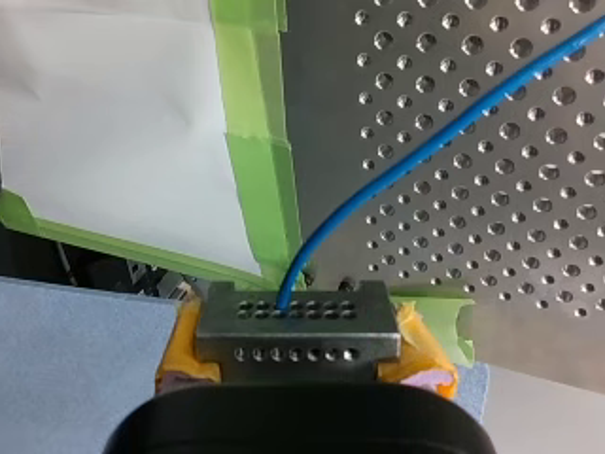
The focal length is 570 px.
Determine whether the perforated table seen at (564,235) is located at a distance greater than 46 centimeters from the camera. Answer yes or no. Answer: no
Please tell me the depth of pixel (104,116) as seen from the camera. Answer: 39.3 centimeters
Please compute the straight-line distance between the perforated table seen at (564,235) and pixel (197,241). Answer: 25.5 centimeters
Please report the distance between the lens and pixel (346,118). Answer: 30.4 centimeters
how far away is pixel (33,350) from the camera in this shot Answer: 52.5 centimeters
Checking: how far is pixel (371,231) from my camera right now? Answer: 35.0 centimeters
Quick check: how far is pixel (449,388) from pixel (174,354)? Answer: 5.8 centimeters
